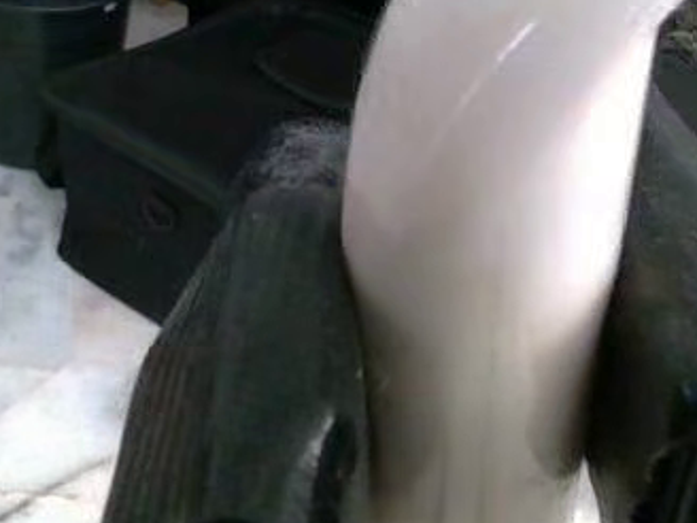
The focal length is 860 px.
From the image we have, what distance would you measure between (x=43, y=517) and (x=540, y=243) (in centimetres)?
84.9

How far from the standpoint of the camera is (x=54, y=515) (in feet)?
2.701

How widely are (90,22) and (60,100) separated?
0.192 metres

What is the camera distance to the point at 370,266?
0.214 ft

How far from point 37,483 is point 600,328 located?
861mm

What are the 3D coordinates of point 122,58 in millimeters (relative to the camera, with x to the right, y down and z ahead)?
(-260, -235, 967)

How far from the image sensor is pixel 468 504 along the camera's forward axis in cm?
7.5

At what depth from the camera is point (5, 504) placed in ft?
2.699

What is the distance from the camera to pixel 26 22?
985 millimetres

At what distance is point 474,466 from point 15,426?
2.908 feet

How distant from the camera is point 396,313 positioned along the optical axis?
6.6 centimetres

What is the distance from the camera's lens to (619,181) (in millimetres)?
60

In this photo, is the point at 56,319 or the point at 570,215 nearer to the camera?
the point at 570,215

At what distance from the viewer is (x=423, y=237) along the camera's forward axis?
61mm

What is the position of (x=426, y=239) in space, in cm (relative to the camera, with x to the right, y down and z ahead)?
(0.6, -0.2, 6.1)

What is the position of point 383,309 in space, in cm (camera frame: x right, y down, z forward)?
(0.3, 0.3, 6.6)

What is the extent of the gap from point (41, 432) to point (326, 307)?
883mm

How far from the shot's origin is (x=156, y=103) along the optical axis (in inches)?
35.92

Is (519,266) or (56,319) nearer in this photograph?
(519,266)
